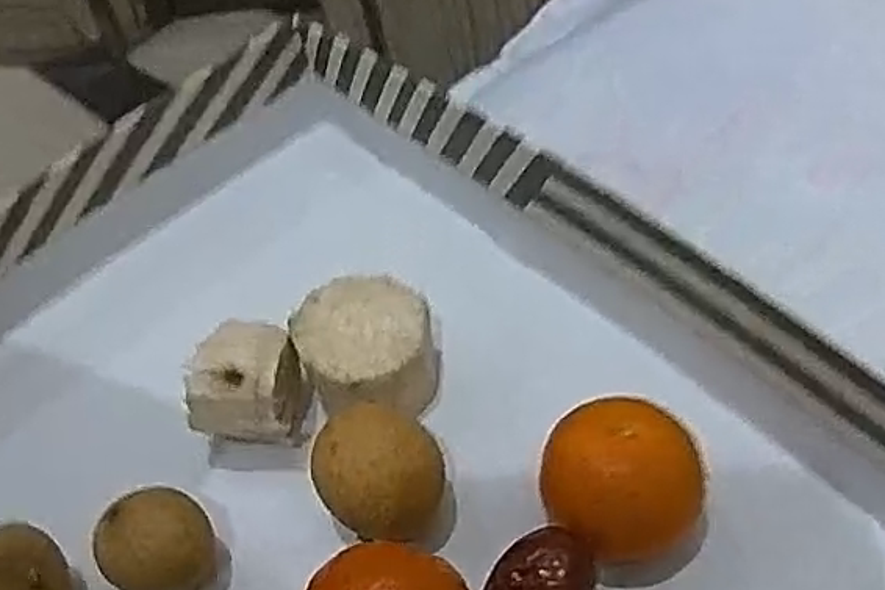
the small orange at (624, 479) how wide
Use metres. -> 0.031 m.
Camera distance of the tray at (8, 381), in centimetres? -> 24.6 cm.
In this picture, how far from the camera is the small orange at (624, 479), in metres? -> 0.171 m.
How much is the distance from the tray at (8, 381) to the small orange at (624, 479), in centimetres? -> 16.6 cm.
